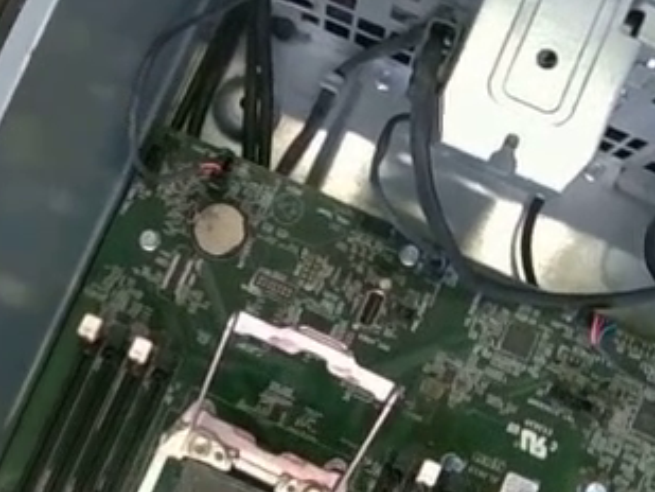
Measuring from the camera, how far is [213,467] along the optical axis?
0.31 m

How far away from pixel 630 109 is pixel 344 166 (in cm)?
10.9

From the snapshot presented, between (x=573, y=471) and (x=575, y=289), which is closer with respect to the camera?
(x=573, y=471)

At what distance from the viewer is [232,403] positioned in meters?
0.32

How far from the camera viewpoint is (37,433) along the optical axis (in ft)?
1.02

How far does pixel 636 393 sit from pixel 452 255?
9.5 centimetres

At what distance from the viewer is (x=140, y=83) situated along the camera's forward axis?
0.29 m

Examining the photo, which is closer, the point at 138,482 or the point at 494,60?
the point at 494,60

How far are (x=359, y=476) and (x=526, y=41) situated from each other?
0.538ft

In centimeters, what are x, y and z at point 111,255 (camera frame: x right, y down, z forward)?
(-8.4, 0.4, 32.4)

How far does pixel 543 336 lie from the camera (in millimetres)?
328

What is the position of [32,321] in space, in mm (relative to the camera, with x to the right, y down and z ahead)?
(-103, 26, 287)

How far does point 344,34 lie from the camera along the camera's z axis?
0.35m

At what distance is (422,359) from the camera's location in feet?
1.06

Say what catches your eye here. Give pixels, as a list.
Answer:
- open cover (316,355)

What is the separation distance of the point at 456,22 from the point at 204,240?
119 mm

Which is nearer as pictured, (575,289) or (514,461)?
(514,461)

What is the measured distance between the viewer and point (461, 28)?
27.4cm
